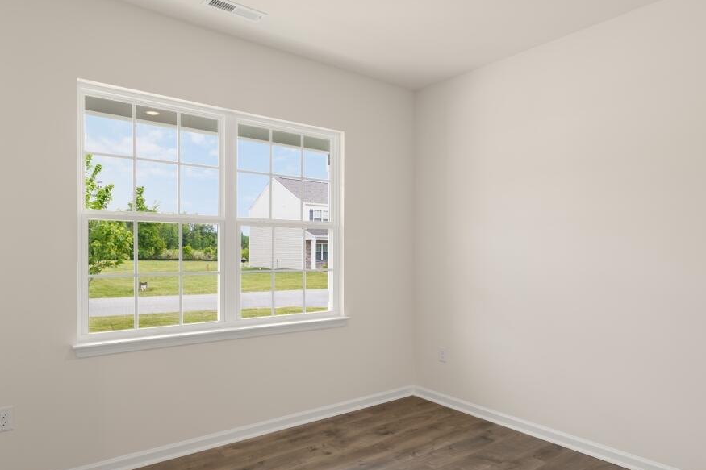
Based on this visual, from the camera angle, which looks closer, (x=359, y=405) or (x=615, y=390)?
(x=615, y=390)

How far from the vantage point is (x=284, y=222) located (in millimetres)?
3888

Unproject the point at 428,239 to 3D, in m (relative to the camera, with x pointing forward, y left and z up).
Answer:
(4.47, -0.69, -0.04)

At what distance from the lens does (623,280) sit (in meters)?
3.03

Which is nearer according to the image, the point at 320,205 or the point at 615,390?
the point at 615,390

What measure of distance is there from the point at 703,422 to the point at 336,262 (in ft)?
8.93

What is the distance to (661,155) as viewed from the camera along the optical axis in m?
2.88

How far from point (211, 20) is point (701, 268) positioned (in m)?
3.31

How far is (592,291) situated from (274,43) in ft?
9.16

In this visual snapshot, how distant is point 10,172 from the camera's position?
2785mm

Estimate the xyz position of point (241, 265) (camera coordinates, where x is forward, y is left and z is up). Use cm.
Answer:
(367, 79, -23)

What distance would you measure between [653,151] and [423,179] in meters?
2.00

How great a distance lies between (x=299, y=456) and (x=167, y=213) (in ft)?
5.90

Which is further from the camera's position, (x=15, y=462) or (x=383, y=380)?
(x=383, y=380)

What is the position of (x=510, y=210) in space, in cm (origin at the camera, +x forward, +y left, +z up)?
(376, -121, 19)

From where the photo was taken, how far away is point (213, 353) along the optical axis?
3410 mm

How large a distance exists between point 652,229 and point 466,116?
1771mm

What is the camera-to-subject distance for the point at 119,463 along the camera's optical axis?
301 cm

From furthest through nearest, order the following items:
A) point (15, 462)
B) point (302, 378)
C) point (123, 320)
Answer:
point (302, 378), point (123, 320), point (15, 462)

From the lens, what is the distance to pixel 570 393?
3.28 metres

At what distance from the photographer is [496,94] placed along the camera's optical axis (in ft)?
12.8

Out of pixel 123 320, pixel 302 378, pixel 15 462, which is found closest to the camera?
pixel 15 462

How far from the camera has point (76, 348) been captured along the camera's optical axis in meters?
2.89
